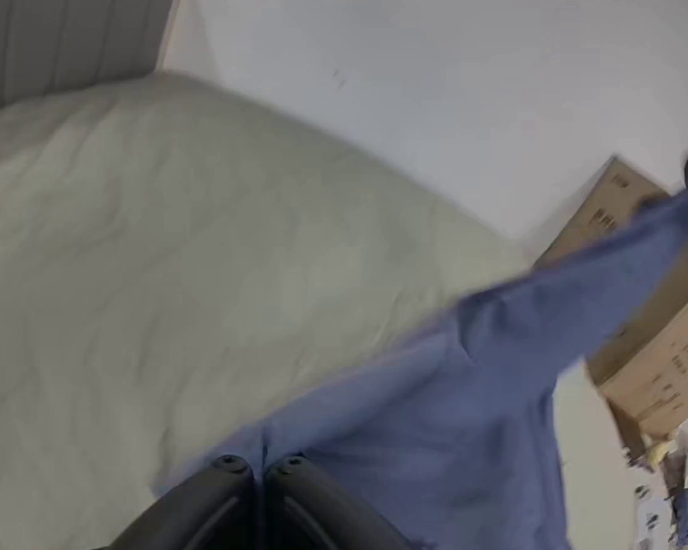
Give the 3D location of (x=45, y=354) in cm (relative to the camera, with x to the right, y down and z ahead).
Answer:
(-23.9, 6.5, 21.0)

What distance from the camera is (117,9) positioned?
59.3cm

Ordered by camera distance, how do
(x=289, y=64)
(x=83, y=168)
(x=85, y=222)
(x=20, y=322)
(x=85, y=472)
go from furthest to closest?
(x=289, y=64) → (x=83, y=168) → (x=85, y=222) → (x=20, y=322) → (x=85, y=472)

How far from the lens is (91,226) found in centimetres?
33.0

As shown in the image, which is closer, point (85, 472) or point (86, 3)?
point (85, 472)

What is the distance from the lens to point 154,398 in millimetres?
243

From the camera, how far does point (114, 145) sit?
47.1cm

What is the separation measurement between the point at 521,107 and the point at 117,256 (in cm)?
112.7

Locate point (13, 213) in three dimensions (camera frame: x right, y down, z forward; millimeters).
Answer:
(-373, -78, 279)

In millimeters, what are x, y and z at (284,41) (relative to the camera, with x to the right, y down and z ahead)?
(-144, -711, 919)

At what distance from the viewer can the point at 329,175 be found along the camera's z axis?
0.76 m

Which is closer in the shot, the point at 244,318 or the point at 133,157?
the point at 244,318

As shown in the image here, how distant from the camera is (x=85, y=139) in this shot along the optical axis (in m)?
0.45

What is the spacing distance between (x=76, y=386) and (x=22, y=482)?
3.57 inches

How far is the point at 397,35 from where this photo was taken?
884 millimetres

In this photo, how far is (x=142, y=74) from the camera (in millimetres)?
855

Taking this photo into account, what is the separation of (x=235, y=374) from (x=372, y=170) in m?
0.76

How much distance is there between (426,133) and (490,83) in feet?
0.86

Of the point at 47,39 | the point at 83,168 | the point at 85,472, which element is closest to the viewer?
the point at 85,472

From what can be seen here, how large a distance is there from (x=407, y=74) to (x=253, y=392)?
99.1 centimetres

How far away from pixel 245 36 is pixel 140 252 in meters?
0.92

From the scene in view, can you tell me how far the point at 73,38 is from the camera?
512mm

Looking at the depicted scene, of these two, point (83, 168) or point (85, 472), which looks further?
point (83, 168)
